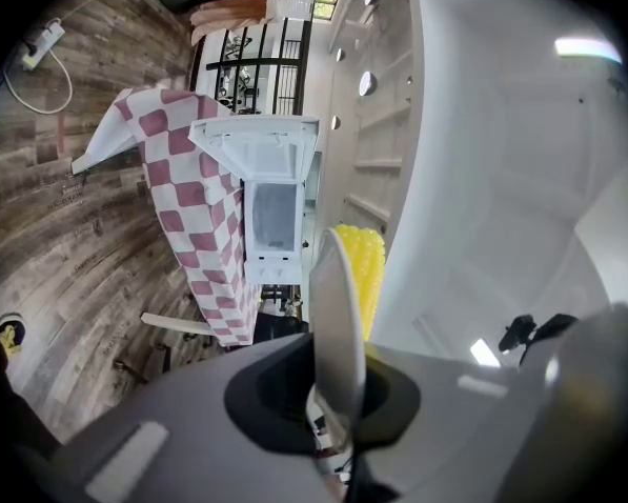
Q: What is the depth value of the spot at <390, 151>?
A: 355.1cm
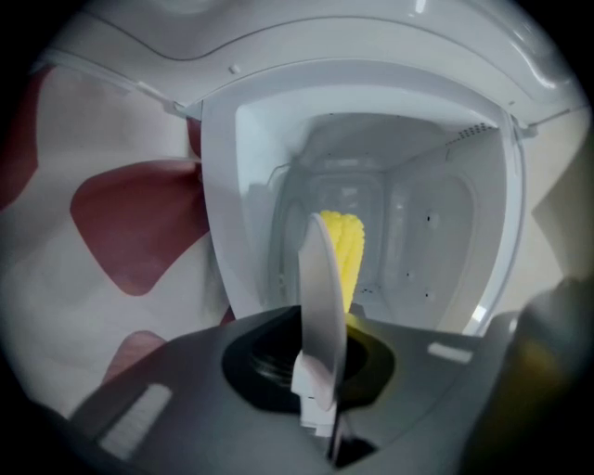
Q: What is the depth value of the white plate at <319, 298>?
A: 8.6cm
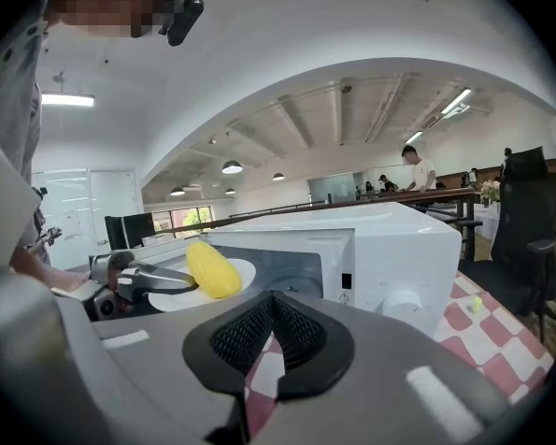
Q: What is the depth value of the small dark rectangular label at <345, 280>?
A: 16.1cm
